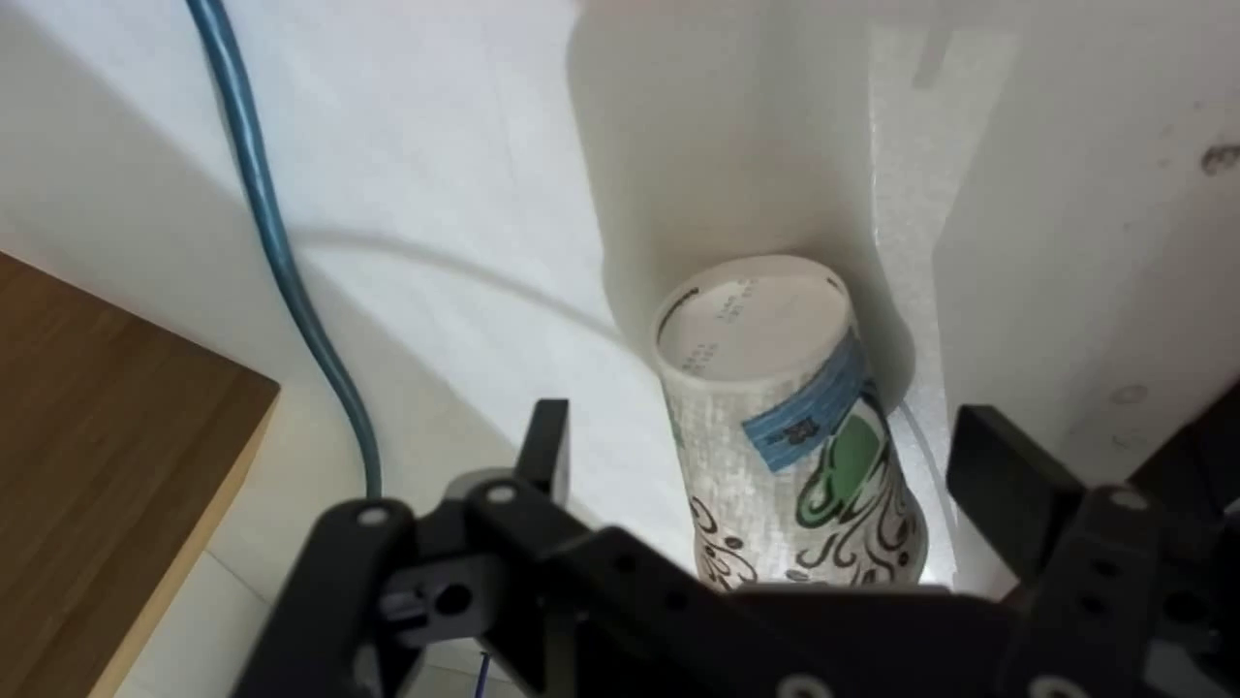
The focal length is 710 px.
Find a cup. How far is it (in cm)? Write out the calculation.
Location: (802, 505)
Edge pixels: (677, 451), (881, 409)
Size in pixels = sqrt((881 - 677)^2 + (451 - 409)^2) = 208 px
Physical size ≈ 6.5 cm
Distance from the camera = focal length * physical size / size in pixels = 710 * 6.5 / 208 = 22.2 cm
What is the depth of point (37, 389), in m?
0.302
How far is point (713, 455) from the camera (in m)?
0.213
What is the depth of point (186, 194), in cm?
26.8
